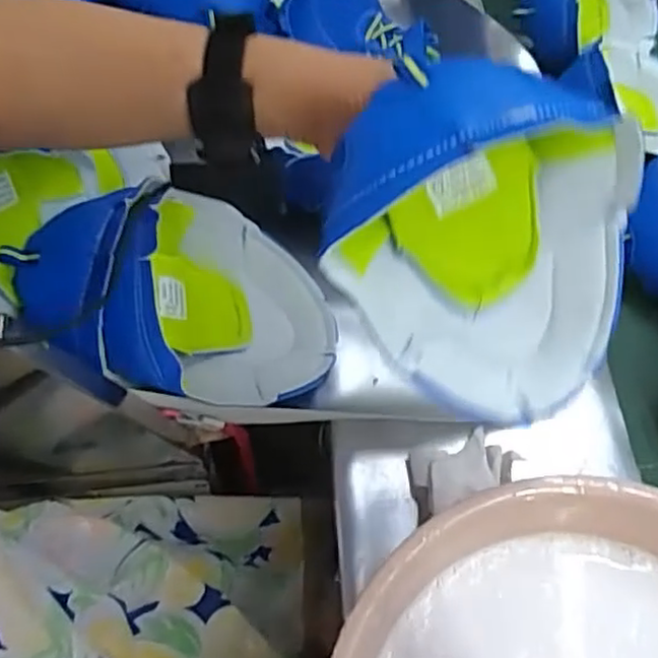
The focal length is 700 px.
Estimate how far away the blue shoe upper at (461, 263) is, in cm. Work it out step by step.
Opposite edges: (479, 57), (481, 423)
Physical span ≈ 20.5 cm
Apparent span = sqrt((481 - 479)^2 + (423 - 57)^2) = 366 px
Depth = focal length * physical span / apparent span = 700 * 20.5 / 366 = 39.2 cm
